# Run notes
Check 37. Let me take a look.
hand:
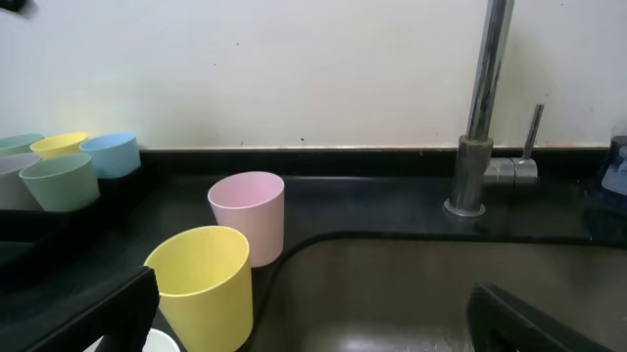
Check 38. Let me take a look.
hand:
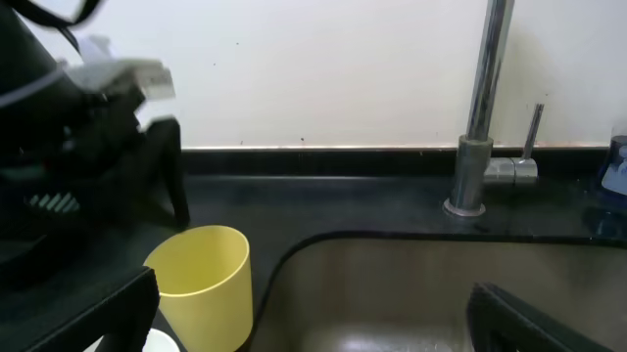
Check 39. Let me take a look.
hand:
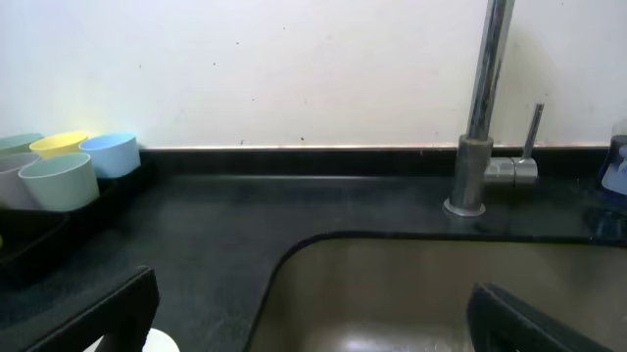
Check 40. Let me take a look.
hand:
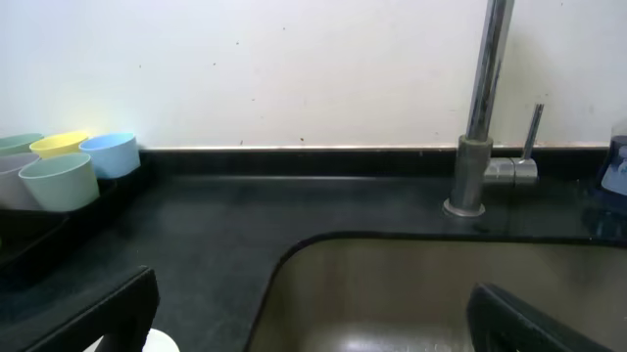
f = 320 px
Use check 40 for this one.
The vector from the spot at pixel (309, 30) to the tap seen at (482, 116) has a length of 25 cm.
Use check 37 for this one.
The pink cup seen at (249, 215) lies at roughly 30 cm from the camera.
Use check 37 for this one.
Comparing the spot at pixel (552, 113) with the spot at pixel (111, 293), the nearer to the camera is the spot at pixel (111, 293).
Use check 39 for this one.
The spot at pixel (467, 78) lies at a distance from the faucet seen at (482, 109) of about 11 cm.
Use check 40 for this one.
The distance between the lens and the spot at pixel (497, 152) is 45 cm.
